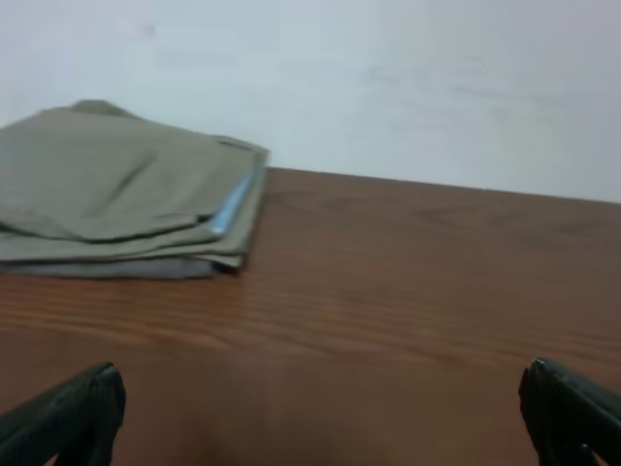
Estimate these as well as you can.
Measured from the camera, the pale wall at pixel x=426, y=78 is 542 mm away.
Measured from the camera, the point at x=126, y=106 is 572 mm away.
Measured from the camera, the point at x=219, y=304 is 357 mm away.
Measured from the camera, the point at x=96, y=405 is 85 mm away.
